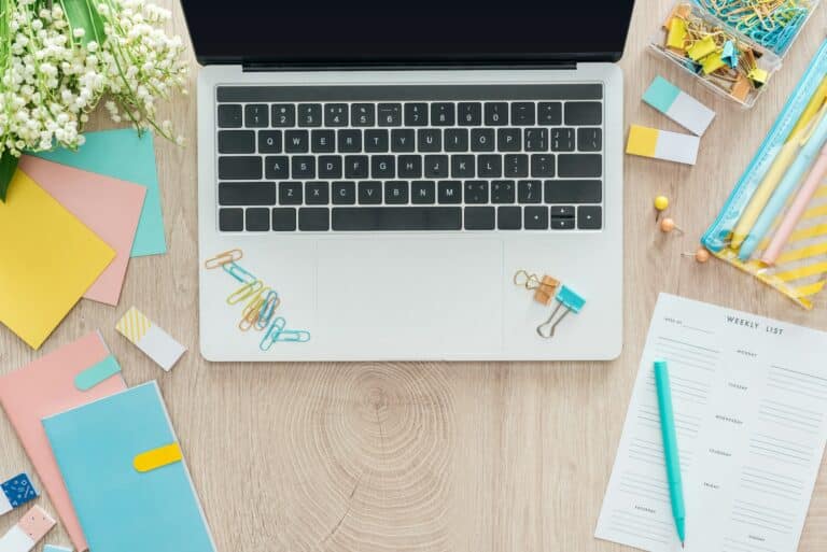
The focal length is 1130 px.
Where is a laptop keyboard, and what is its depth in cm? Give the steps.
Pixel: (410, 158)
Edges: (220, 158), (601, 158)
Span in the image = 601 - 220 = 381 px
Physical span ≈ 27.5 cm
Depth = focal length * physical span / span in the image = 1130 * 27.5 / 381 = 81.6 cm
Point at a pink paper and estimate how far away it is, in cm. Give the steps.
Pixel: (95, 213)
Edges: (38, 157), (123, 284)
Span in the image = sqrt((123 - 38)^2 + (284 - 157)^2) = 153 px
Physical span ≈ 11.3 cm
Depth = focal length * physical span / span in the image = 1130 * 11.3 / 153 = 83.5 cm
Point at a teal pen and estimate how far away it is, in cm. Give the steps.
Pixel: (670, 447)
Edges: (659, 361), (683, 543)
Span in the image = sqrt((683 - 659)^2 + (543 - 361)^2) = 184 px
Physical span ≈ 13.6 cm
Depth = focal length * physical span / span in the image = 1130 * 13.6 / 184 = 83.5 cm
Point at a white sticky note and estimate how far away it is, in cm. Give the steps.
Pixel: (150, 338)
Edges: (123, 316), (177, 361)
Span in the image = sqrt((177 - 123)^2 + (361 - 316)^2) = 70 px
Physical span ≈ 5.2 cm
Depth = focal length * physical span / span in the image = 1130 * 5.2 / 70 = 83.9 cm
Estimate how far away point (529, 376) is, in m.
0.846
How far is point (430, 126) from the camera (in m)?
0.819
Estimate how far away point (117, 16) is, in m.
0.791
